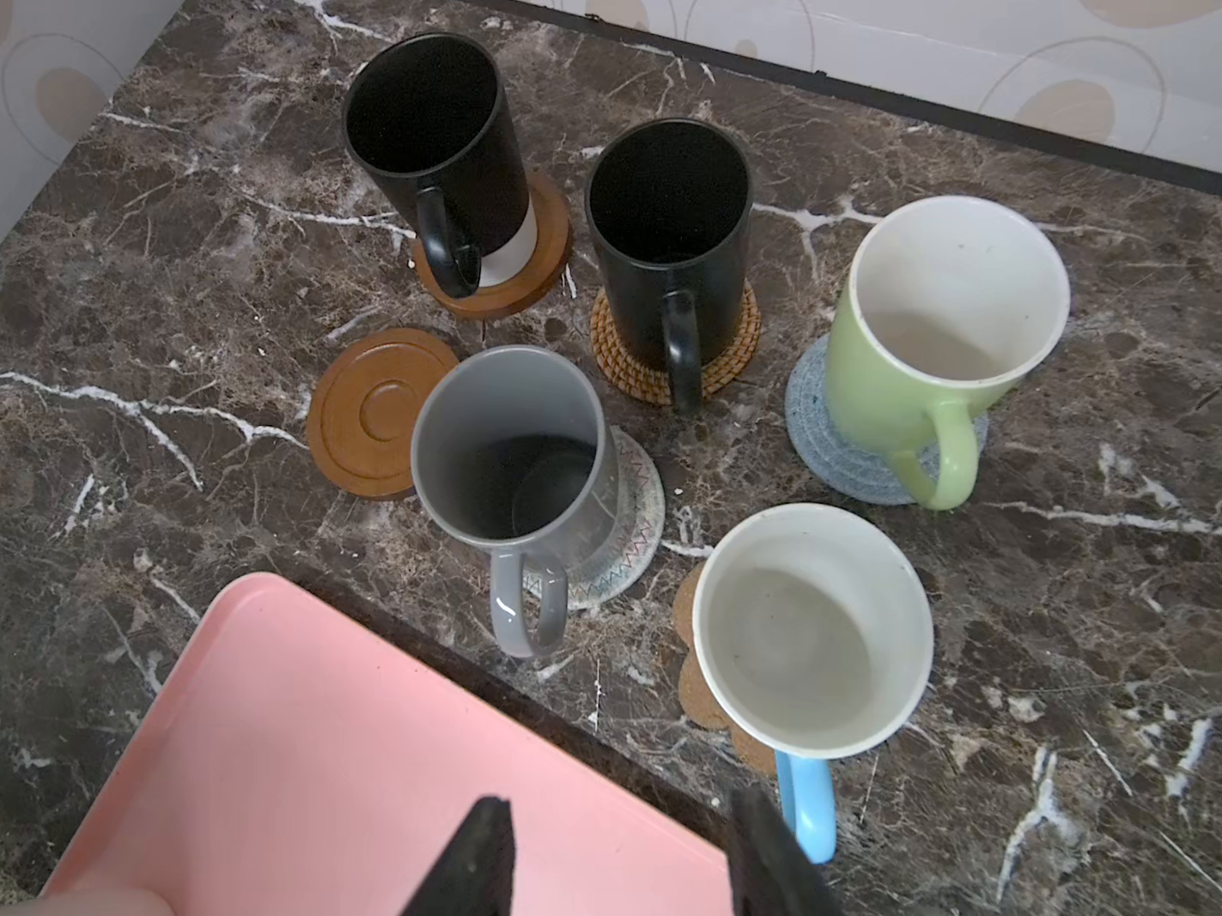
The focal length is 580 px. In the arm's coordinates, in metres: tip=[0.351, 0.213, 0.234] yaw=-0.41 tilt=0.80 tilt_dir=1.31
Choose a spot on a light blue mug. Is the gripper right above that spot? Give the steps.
Light blue mug: pixel (842, 580)
Where the gripper would land: (680, 739)
Gap right in the image ≈ 0.078 m
Gap up in the image ≈ 0.066 m
Image right, in the arm's axes = (cos(yaw), sin(yaw)) = (cos(-0.41), sin(-0.41)) = (0.917, -0.399)
Image up, in the arm's axes = (-sin(yaw), cos(yaw)) = (0.399, 0.917)
Move = gap right * image right + gap up * image up = 0.078 * (0.917, -0.399) + 0.066 * (0.399, 0.917) = (0.098, 0.029) m
Target = tip + move = (0.351, 0.213) + (0.098, 0.029) = (0.449, 0.242) m
Length of the move = sqrt(0.098^2 + 0.029^2) = 0.102 m
Lined up (within 0.02 m)? 0.102 >= 0.02, so no
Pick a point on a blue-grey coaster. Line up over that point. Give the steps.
Blue-grey coaster: pixel (854, 470)
Where the gripper would land: (680, 739)
Gap right in the image ≈ 0.102 m
Gap up in the image ≈ 0.132 m
Image right, in the arm's axes = (cos(yaw), sin(yaw)) = (cos(-0.41), sin(-0.41)) = (0.917, -0.399)
Image up, in the arm's axes = (-sin(yaw), cos(yaw)) = (0.399, 0.917)
Move = gap right * image right + gap up * image up = 0.102 * (0.917, -0.399) + 0.132 * (0.399, 0.917) = (0.146, 0.080) m
Target = tip + move = (0.351, 0.213) + (0.146, 0.080) = (0.497, 0.293) m
Length of the move = sqrt(0.146^2 + 0.080^2) = 0.166 m
Already lined up (within 0.02 m)? 0.166 >= 0.02, so no
